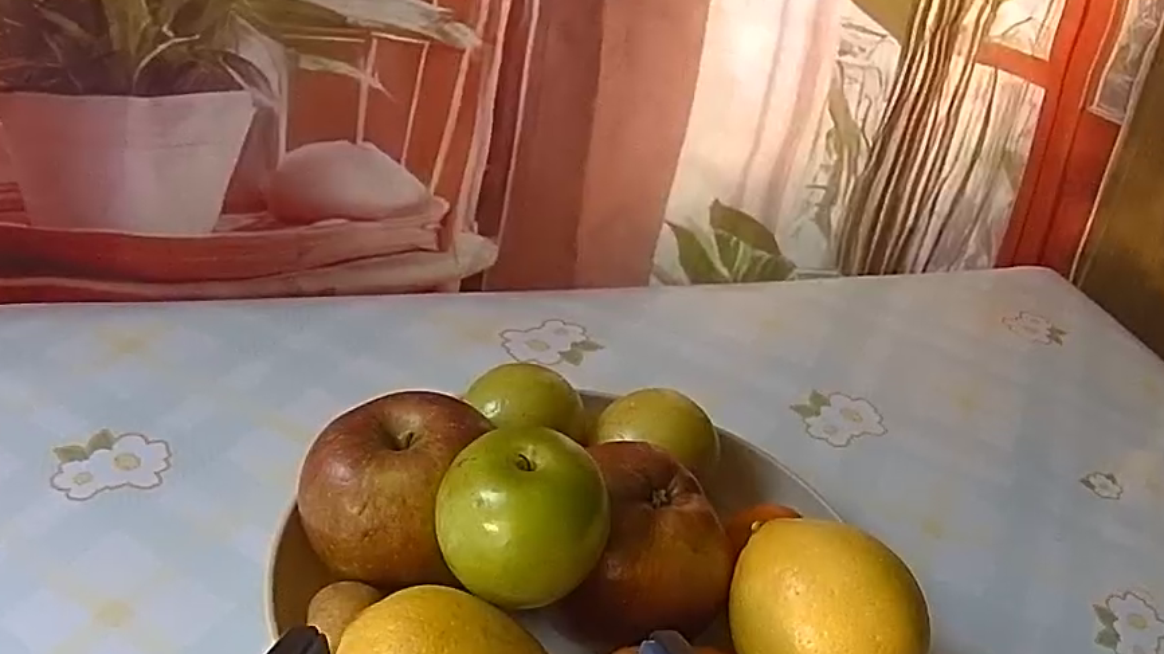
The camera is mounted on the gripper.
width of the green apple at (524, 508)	4.4 centimetres
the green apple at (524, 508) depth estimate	24.4 centimetres
